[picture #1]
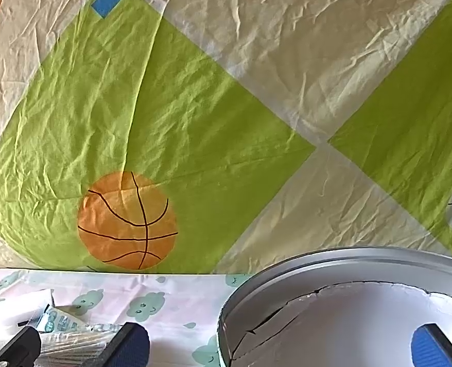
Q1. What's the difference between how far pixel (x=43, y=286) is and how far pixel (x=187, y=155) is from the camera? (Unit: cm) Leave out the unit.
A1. 6.0

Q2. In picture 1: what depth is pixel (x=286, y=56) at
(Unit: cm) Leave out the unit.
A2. 32.8

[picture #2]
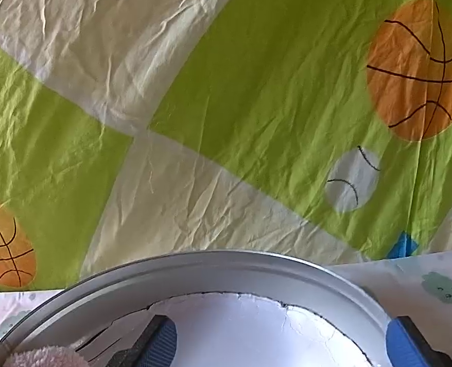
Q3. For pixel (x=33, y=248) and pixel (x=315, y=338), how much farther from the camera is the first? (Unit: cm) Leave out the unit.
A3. 13.2

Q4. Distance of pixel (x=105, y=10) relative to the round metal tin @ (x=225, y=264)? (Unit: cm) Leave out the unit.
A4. 27.3

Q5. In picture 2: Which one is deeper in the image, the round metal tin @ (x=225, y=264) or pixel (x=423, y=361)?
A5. round metal tin @ (x=225, y=264)

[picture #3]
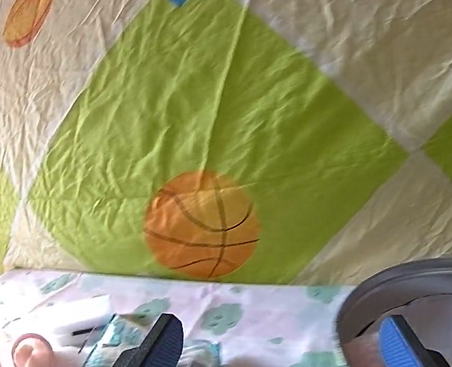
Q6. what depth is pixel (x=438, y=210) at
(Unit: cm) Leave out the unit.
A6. 31.6

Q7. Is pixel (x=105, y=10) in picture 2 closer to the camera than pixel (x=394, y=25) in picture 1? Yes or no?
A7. Yes

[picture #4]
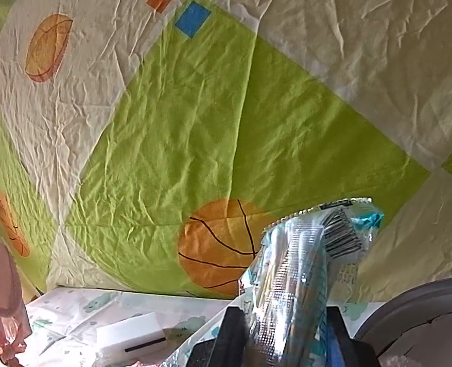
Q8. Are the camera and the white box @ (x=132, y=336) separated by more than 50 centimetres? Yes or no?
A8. No

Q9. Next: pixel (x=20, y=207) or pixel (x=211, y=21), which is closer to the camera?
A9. pixel (x=211, y=21)

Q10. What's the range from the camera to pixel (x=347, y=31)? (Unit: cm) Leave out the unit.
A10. 28.8

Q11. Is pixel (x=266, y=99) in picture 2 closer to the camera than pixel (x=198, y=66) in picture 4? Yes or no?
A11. Yes

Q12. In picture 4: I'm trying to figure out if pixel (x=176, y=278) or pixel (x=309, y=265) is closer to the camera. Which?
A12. pixel (x=309, y=265)

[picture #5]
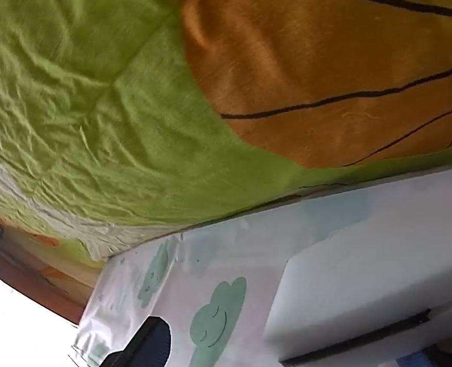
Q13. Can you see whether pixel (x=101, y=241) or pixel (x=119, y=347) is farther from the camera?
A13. pixel (x=101, y=241)

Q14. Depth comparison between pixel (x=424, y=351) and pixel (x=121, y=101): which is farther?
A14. pixel (x=121, y=101)

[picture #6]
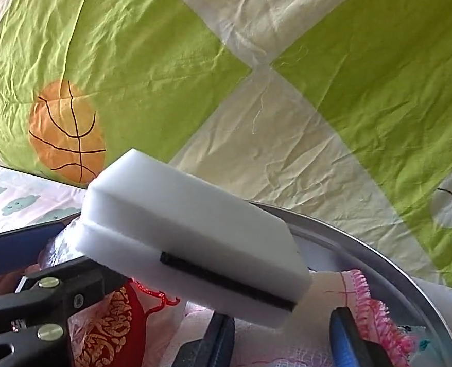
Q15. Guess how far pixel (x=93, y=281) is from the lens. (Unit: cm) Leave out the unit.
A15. 10.6

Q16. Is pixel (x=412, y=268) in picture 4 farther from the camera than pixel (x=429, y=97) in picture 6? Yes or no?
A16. Yes

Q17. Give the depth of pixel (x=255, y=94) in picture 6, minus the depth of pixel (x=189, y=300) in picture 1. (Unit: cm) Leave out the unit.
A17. -8.1

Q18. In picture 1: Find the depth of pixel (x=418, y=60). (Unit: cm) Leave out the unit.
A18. 30.9

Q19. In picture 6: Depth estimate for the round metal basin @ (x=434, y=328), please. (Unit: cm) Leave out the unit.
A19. 13.5

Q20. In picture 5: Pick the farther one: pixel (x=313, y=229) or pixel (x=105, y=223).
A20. pixel (x=105, y=223)

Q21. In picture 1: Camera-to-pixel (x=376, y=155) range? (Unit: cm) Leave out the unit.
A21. 35.8

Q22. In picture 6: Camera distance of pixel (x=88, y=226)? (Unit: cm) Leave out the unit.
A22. 8.9

